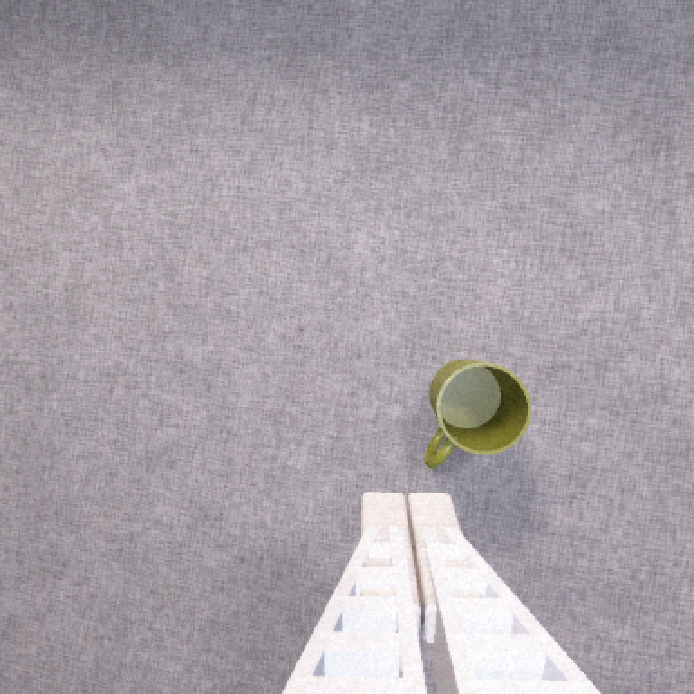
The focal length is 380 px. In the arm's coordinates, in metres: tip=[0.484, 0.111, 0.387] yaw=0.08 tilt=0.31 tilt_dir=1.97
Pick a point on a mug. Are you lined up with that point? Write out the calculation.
Mug: at (478, 409)
Going straight down, the gripper lands at: (405, 383)
Offset right in the picture ≈ 0.075 m
Offset up in the picture ≈ -0.024 m
Picture right, in the arm's axes = (cos(yaw), sin(yaw)) = (cos(0.08), sin(0.08)) = (0.997, 0.080)
Picture up, in the arm's axes = (-sin(yaw), cos(yaw)) = (-0.080, 0.997)
Move = offset right · picture right + offset up · picture up = 0.075 · (0.997, 0.080) + (-0.024) · (-0.080, 0.997) = (0.077, -0.018) m
Target = tip + move = (0.484, 0.111) + (0.077, -0.018) = (0.561, 0.093) m
Length of the move = √(0.077² + (-0.018)²) = 0.079 m
Lined up (within 0.02 m)? 0.079 ≥ 0.02, so no
